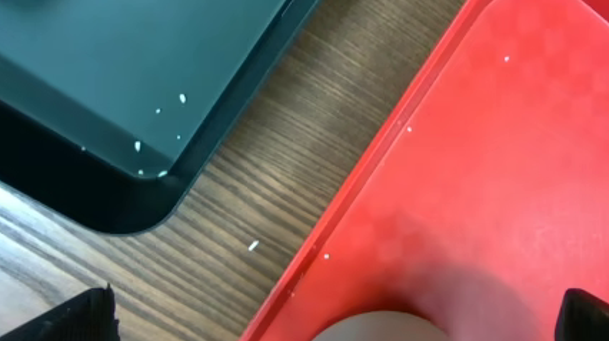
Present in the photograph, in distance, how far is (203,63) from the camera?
0.206 metres

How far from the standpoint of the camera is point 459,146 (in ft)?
0.737

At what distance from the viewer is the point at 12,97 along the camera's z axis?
0.206m

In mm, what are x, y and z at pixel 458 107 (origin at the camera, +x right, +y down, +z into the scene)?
(75, -30, 219)

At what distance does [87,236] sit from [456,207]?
0.181 meters

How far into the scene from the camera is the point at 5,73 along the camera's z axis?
203 mm

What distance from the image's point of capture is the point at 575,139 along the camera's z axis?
0.227 meters

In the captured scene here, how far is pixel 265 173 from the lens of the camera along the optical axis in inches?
8.88

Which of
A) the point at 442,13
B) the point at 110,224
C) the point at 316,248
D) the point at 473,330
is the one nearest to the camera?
the point at 110,224

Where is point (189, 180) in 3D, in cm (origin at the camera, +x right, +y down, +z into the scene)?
(-4.5, 0.4, 18.9)

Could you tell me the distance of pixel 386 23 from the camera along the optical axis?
0.208m

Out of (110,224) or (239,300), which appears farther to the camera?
(239,300)

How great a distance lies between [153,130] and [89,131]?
2.8 cm

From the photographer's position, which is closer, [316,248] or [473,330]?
[316,248]

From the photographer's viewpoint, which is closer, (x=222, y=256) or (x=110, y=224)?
(x=110, y=224)

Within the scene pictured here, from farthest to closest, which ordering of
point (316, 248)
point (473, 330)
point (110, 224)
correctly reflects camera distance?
point (473, 330), point (316, 248), point (110, 224)

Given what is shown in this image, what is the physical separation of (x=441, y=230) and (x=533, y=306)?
0.077 metres

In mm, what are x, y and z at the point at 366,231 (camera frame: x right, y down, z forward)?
(32, 31, 235)

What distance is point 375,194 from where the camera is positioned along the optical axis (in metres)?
0.229

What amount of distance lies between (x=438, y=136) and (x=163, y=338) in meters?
0.174

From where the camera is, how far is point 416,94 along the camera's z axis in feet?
0.674

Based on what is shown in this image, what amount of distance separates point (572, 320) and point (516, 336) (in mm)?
199

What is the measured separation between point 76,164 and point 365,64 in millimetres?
135
